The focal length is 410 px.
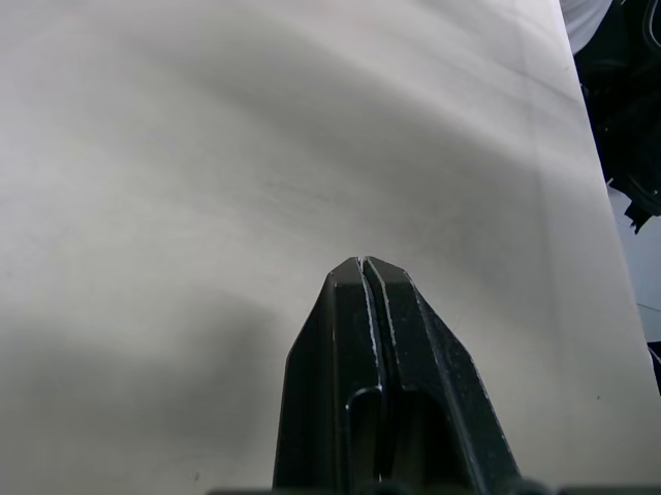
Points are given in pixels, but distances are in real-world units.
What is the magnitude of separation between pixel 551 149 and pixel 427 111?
0.096 meters

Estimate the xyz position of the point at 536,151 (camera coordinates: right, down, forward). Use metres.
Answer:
(0.139, -0.064, 0.273)

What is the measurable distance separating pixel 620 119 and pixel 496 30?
2.418 ft

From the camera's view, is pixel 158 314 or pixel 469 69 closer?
pixel 158 314

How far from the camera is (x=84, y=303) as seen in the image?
5.10 inches

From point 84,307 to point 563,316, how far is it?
0.198m

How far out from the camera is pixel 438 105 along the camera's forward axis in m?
0.264

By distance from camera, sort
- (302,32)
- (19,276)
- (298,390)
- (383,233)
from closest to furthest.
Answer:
(298,390), (19,276), (383,233), (302,32)

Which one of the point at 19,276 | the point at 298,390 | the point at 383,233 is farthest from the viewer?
the point at 383,233

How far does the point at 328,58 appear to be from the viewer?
25.1 centimetres

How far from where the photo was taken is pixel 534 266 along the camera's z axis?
0.204 m

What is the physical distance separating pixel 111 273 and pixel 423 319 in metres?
0.114

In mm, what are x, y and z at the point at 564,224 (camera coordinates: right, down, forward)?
(135, -13, 233)

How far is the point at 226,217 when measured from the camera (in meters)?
0.163

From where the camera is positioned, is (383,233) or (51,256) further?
(383,233)

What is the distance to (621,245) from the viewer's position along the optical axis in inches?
9.30

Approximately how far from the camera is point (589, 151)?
29.1 centimetres

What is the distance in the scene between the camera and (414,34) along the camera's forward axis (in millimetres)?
316

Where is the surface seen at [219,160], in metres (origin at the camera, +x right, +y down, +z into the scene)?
(-0.049, -0.038, 0.179)

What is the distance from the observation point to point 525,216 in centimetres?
22.7

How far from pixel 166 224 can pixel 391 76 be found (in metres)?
0.181

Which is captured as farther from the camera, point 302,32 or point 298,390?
point 302,32

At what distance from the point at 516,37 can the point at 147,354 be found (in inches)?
16.30
